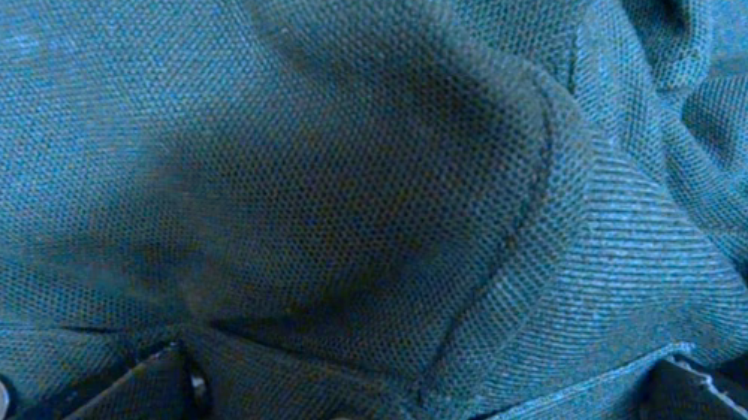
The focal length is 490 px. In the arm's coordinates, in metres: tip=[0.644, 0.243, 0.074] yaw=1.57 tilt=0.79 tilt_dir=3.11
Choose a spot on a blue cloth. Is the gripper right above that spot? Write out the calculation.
Blue cloth: pixel (386, 257)
Spot straight below the gripper: (418, 371)
Error right in the picture ≈ -0.006 m
Error up in the picture ≈ 0.015 m
Picture right, in the arm's axes = (cos(yaw), sin(yaw)) = (cos(1.57), sin(1.57)) = (0.001, 1.000)
Picture up, in the arm's axes = (-sin(yaw), cos(yaw)) = (-1.000, 0.001)
Move = error right × picture right + error up × picture up = -0.006 × (0.001, 1.000) + 0.015 × (-1.000, 0.001) = (-0.015, -0.006) m
Target = tip + move = (0.644, 0.243) + (-0.015, -0.006) = (0.629, 0.237) m
Distance to move = √((-0.015)² + (-0.006)²) = 0.016 m
Lined up (within 0.02 m)? 0.016 < 0.02, so yes
